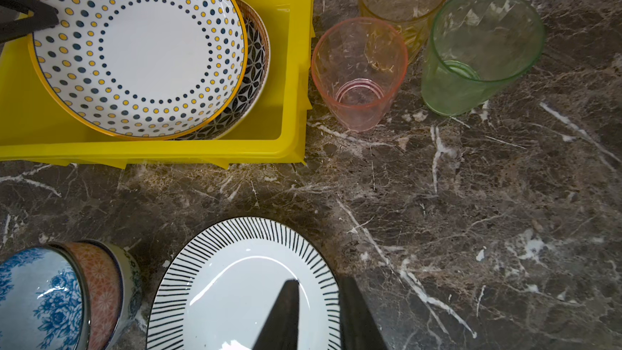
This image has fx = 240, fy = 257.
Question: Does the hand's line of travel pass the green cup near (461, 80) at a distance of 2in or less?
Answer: no

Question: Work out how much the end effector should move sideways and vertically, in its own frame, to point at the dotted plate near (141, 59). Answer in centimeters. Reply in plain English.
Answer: In the tool frame, pointing the fingers straight at the dotted plate near (141, 59) calls for a shift of 20.5cm to the left and 5.3cm up.

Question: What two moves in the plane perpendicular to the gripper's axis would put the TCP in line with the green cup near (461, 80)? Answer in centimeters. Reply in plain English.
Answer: The in-plane displacement from the gripper axis to the green cup near (461, 80) amounts to 11.6cm to the right and 5.0cm up.

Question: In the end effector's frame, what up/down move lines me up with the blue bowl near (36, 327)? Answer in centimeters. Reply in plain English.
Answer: The gripper's vertical error to the blue bowl near (36, 327), expressed in its own frame, is 16.9cm down.

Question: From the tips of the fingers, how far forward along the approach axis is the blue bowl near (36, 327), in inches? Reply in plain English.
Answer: Along where the gripper points, the separation between its tips and the blue bowl near (36, 327) is 3.4in.

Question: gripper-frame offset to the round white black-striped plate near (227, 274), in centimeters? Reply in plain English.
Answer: Using the gripper's own axes, the move from the fingertips to the round white black-striped plate near (227, 274) is 9.5cm to the left, 13.5cm down and 11.4cm forward.

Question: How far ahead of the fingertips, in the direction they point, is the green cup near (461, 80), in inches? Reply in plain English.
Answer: Along the gripper's pointing direction, the green cup near (461, 80) lies ahead of the fingertips by 5.3in.

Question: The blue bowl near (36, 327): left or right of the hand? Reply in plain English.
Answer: The lateral correction needed for the blue bowl near (36, 327) is to the left.

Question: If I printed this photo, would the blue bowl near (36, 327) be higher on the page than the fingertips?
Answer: No.

